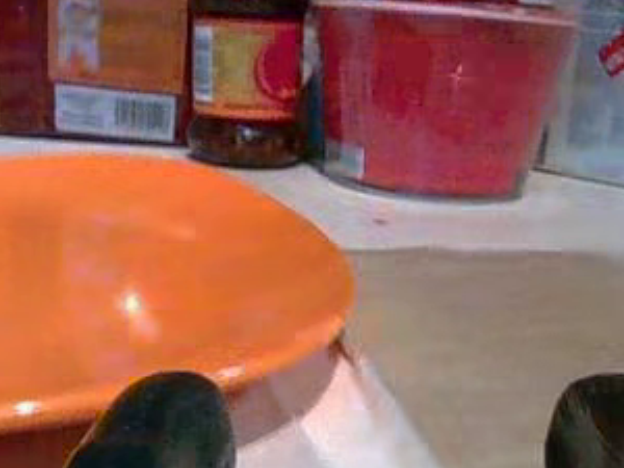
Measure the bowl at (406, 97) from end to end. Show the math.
Real span ~ 10.6 cm
Endpoints: (323, 92), (552, 107)
Apparent span = sqrt((552 - 323)**2 + (107 - 92)**2) = 229 px
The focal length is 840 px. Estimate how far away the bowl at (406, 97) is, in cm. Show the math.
Depth = focal length * real span / apparent span = 840 * 10.6 / 229 = 38.9 cm
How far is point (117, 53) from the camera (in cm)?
43.4
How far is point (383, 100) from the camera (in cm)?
37.1
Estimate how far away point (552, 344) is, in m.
0.217
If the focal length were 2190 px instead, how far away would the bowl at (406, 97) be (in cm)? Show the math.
Depth = focal length * real span / apparent span = 2190 * 10.6 / 229 = 101.4 cm
